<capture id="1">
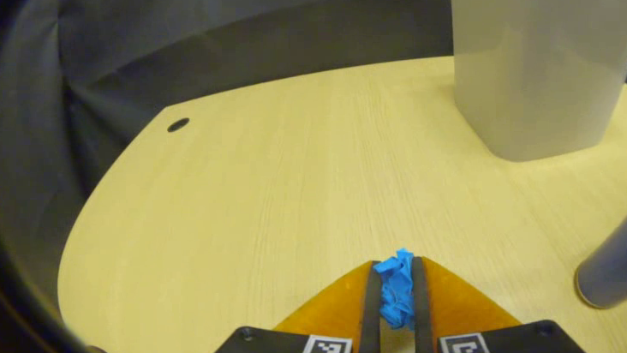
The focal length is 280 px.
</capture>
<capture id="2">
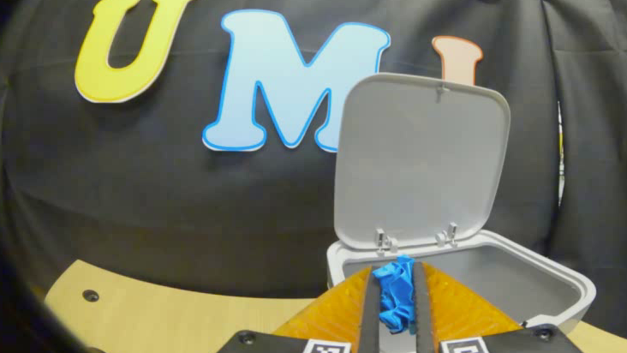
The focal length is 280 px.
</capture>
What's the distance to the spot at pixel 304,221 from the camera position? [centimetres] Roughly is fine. 60 centimetres
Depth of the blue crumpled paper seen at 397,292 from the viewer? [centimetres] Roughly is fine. 11 centimetres
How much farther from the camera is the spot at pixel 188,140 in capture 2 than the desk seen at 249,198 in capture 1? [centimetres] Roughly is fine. 21 centimetres
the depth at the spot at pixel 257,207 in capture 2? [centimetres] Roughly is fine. 57 centimetres
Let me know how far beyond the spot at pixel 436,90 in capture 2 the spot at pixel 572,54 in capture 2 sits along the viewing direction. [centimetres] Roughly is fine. 26 centimetres
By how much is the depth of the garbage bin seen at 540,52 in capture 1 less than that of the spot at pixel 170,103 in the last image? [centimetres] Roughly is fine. 36 centimetres
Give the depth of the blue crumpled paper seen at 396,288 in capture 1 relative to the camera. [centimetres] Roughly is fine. 12 centimetres
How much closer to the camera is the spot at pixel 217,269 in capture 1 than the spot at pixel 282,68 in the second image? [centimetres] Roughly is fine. 27 centimetres
